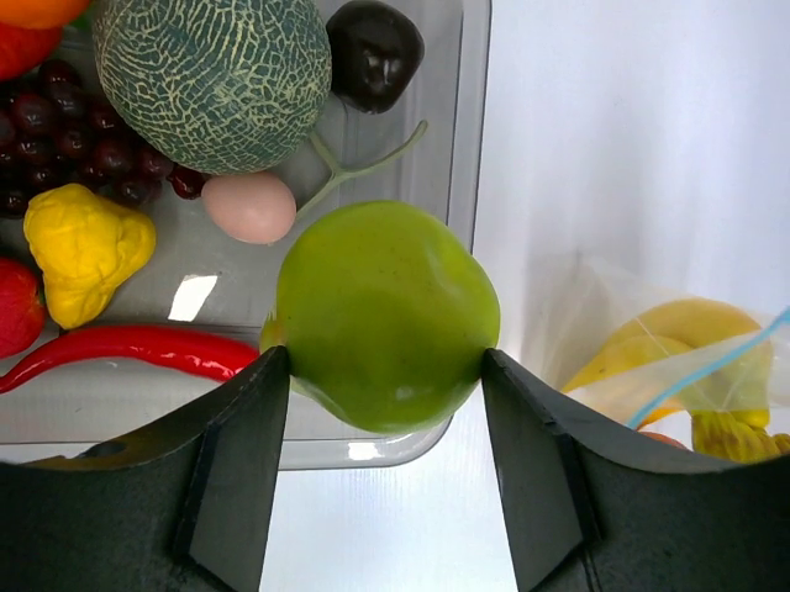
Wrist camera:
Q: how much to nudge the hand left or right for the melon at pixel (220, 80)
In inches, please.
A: Should be 3.1 in left.
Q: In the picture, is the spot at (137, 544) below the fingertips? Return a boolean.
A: True.
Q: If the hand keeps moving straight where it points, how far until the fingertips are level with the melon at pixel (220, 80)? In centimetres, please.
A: About 13.1 cm.
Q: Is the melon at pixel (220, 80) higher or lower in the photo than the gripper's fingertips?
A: In the photo, the melon at pixel (220, 80) appears higher than the gripper's fingertips.
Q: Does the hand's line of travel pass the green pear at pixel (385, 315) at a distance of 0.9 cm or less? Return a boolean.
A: False
